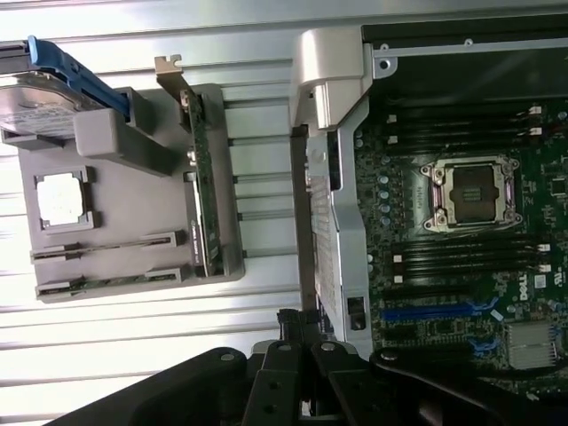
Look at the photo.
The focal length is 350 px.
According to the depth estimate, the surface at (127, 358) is 0.37 m from the camera.
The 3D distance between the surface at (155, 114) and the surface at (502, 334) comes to 0.43 m.
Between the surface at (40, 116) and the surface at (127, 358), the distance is 0.25 m.
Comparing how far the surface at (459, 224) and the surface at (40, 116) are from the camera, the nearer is the surface at (40, 116).
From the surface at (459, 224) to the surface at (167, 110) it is 0.32 m.
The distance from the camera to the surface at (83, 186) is 0.35 m.
